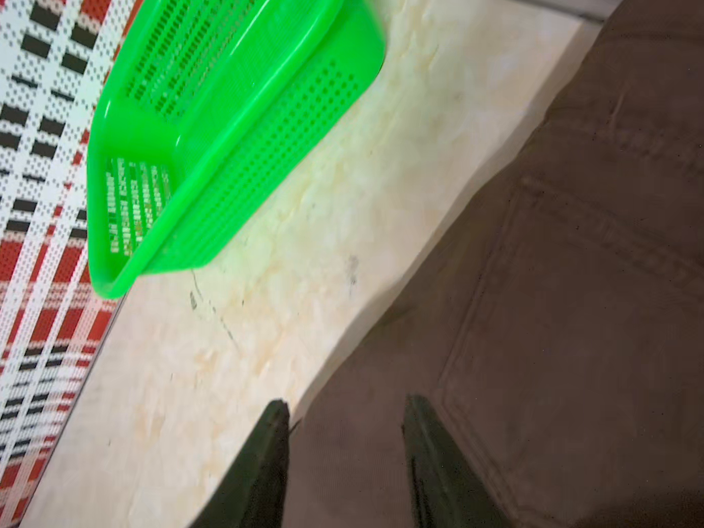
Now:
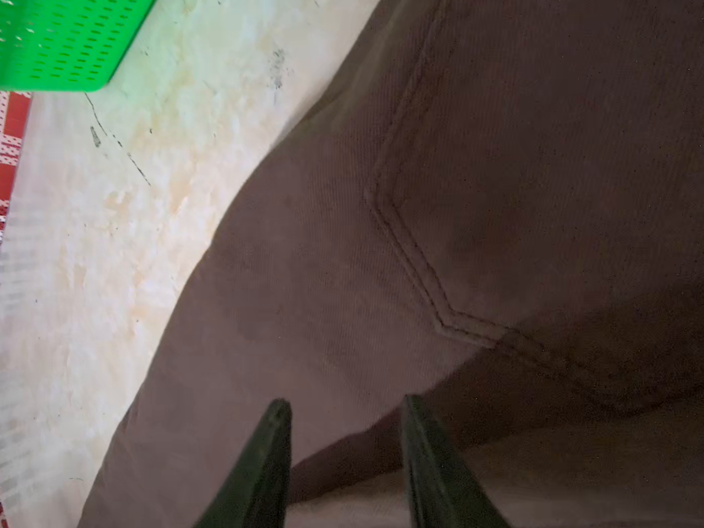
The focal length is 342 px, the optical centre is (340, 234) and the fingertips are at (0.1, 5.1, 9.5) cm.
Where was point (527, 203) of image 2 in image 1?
[564, 413]
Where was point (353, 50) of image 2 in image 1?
[415, 270]
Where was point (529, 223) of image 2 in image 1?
[569, 430]
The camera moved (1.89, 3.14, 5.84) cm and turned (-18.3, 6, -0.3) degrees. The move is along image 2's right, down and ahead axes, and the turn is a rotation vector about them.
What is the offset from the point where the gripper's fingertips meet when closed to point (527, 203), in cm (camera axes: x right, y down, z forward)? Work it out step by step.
Same point in image 1: (564, 413)
Lens distortion: small, but non-square pixels can throw off triangulation
Depth ~ 11.6 cm
Right of the camera = (x - centre x) * depth / focal length = (527 - 340) * 11.6 / 342 = 6.3 cm
Down from the camera = (y - centre y) * depth / focal length = (203 - 234) * 11.6 / 342 = -1.1 cm
Offset = (right, down, depth) - fingertips = (6.3, -1.1, 11.6) - (0.1, 5.1, 9.5) = (6.2, -6.2, 2.1) cm
Would closing now pinch that exact spot? no
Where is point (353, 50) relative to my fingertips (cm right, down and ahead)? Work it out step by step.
Same point in image 1: (415, 270)
Lens distortion: small, but non-square pixels can throw off triangulation
Depth ~ 15.4 cm
Right of the camera ~ 0.6 cm
Down from the camera ~ -7.7 cm
Offset = (right, down, depth) - fingertips = (0.6, -7.7, 15.4) - (0.1, 5.1, 9.5) = (0.5, -12.8, 5.9) cm
Would closing now pinch that exact spot? no
